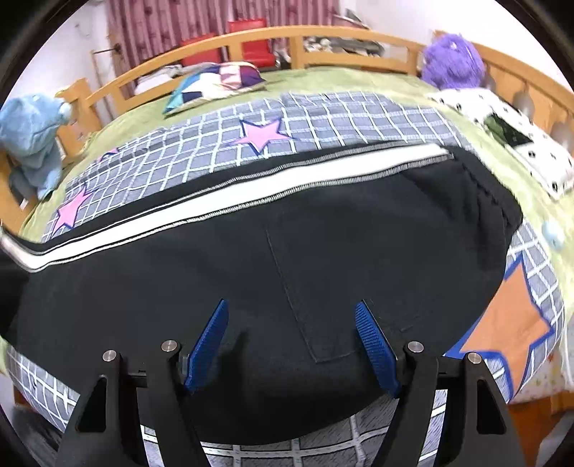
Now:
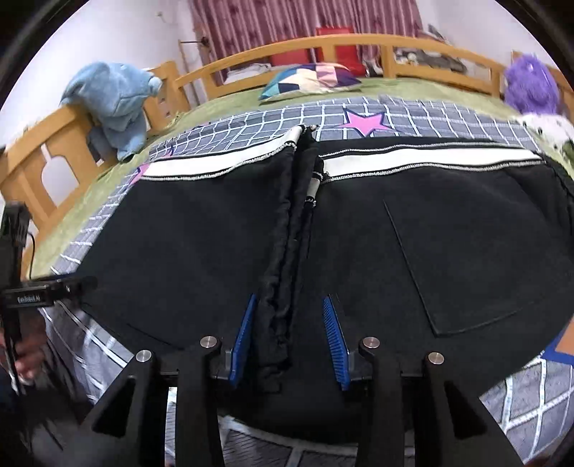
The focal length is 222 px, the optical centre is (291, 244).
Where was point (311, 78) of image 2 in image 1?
[215, 82]
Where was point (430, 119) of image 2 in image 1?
[330, 117]
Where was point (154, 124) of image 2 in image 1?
[68, 150]
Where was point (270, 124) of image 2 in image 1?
[170, 148]
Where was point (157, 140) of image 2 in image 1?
[72, 171]
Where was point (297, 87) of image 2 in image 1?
[200, 94]
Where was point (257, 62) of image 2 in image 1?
[167, 65]
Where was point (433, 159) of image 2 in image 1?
[322, 175]
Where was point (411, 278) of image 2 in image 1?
[291, 315]
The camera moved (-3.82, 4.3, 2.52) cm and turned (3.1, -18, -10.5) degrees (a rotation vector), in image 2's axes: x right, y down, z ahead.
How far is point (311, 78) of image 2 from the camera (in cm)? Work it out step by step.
Match in image 1: (215, 82)
Lens distortion: too large to triangulate
Estimated depth ≈ 61.4 cm
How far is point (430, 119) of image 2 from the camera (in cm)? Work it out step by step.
Match in image 1: (330, 117)
Lens distortion: too large to triangulate
Estimated depth ≈ 31.7 cm
